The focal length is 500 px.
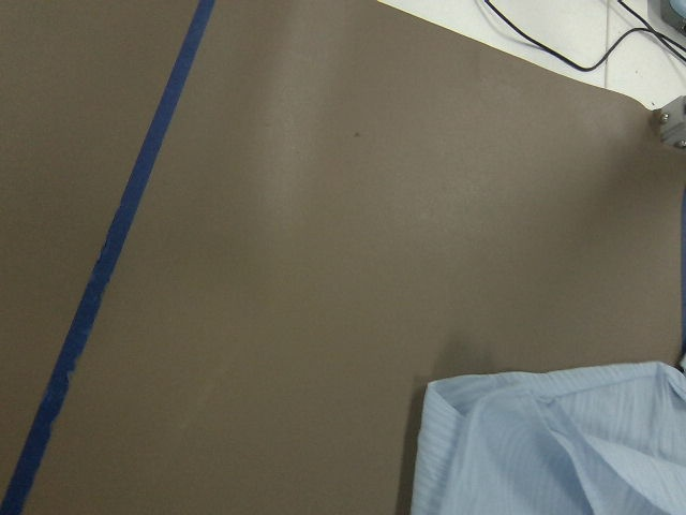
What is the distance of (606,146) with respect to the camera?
0.399 meters

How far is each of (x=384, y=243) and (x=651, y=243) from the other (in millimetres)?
219

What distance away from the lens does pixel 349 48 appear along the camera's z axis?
0.359m

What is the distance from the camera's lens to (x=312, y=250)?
1.012 feet

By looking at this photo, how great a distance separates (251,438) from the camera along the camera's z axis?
269mm

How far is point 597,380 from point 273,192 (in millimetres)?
250

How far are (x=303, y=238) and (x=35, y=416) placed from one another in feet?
0.554

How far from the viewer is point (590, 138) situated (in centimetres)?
39.6

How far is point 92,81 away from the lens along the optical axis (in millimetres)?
300

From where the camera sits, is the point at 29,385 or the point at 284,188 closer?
the point at 29,385

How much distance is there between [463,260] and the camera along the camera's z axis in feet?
1.100

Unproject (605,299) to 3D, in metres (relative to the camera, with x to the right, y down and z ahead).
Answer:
(0.187, 0.028, 0.357)

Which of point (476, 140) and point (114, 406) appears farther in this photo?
point (476, 140)

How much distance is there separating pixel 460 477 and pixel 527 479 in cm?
4.6

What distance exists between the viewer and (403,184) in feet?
1.114

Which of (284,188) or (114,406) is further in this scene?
(284,188)

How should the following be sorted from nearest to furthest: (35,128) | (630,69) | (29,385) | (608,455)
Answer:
(29,385) → (35,128) → (608,455) → (630,69)

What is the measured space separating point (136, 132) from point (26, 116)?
5.9cm

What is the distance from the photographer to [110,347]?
0.263m

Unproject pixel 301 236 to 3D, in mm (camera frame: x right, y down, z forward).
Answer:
(-26, -15, 309)

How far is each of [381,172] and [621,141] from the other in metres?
0.215

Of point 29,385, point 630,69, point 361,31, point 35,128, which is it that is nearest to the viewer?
point 29,385

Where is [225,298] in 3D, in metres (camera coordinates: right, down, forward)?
(-0.068, 0.022, 0.286)
